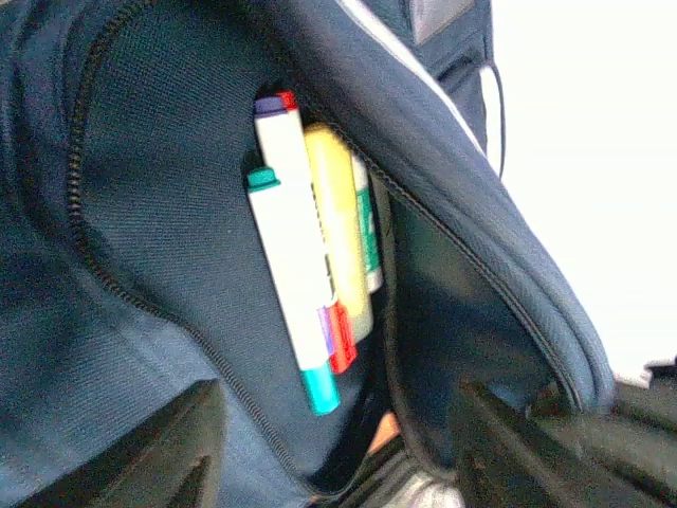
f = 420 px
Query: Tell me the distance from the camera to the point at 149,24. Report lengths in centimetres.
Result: Around 11.8 cm.
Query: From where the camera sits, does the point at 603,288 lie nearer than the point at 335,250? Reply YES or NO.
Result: NO.
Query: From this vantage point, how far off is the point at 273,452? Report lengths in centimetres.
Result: Around 18.1 cm.
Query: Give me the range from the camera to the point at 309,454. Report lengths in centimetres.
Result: Around 20.8 cm.
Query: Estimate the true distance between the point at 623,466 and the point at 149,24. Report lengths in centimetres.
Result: Around 18.3 cm.
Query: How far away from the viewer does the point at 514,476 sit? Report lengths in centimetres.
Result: Around 7.4 cm.
